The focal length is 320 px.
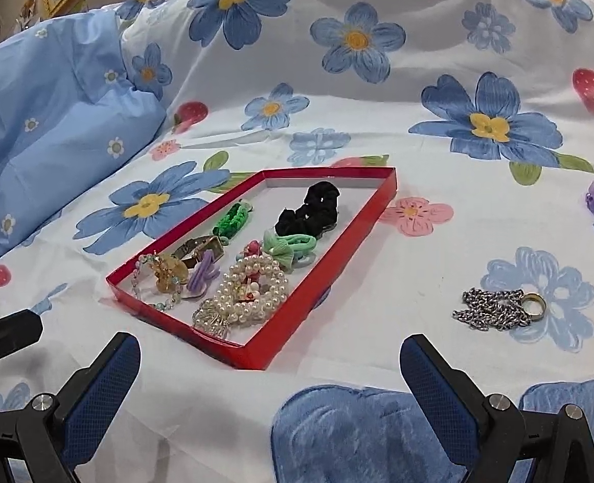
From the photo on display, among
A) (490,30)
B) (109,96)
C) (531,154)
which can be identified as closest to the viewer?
(531,154)

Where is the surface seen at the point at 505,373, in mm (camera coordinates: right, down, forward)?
(128, 78, 147)

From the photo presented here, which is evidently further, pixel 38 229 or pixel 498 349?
pixel 38 229

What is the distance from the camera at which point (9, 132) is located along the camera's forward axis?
20.14 inches

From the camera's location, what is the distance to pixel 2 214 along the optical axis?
17.16 inches

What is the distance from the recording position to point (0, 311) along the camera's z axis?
0.26 metres

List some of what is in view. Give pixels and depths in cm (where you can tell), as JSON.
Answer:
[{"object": "red tray", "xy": [261, 361], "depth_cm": 18.2}, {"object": "pearl bracelet", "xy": [255, 289]}, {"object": "black scrunchie", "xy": [309, 206], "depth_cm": 34.4}, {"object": "light blue pillow", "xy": [31, 133], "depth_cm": 57.4}, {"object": "ring", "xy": [542, 307]}]

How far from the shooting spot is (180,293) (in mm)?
274

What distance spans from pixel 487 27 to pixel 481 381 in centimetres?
61.3

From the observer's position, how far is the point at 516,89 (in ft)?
1.42

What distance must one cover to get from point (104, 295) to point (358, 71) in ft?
1.83

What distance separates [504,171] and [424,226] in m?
0.17

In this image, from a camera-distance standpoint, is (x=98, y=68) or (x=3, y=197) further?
(x=98, y=68)

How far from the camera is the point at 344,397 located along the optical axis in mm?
134

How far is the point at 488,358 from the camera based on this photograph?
6.35 inches

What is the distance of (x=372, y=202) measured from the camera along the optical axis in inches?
11.93

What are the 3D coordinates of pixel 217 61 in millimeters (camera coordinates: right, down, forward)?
(-173, -413, 621)

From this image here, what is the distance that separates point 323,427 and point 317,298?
4.56 inches
